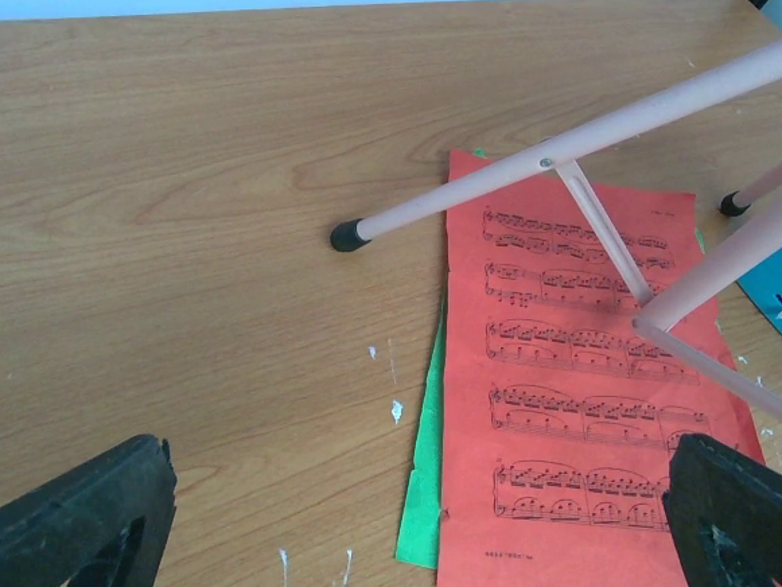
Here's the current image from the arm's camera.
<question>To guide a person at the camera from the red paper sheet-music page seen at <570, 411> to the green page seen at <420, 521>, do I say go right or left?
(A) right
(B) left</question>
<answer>(B)</answer>
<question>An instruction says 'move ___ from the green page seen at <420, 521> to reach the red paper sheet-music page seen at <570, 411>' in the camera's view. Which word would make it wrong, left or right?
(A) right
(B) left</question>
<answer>(B)</answer>
